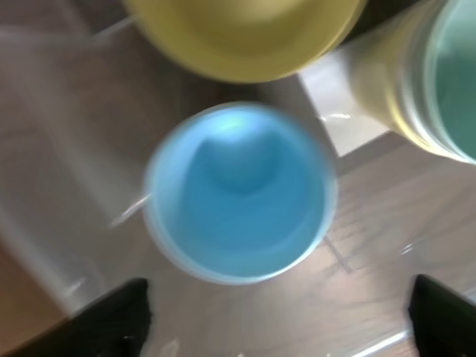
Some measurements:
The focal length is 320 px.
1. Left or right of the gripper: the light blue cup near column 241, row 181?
left
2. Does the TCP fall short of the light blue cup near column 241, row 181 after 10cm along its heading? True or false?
true
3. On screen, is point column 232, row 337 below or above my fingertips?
below
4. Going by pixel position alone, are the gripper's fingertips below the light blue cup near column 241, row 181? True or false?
true
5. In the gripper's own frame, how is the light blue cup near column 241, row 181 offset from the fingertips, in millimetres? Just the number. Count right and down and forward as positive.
[-22, 32, 137]
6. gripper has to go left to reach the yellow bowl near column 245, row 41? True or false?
true
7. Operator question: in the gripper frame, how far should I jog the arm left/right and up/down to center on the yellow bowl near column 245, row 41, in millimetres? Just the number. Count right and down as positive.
[-16, -62]
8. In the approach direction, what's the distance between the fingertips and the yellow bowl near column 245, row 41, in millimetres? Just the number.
142
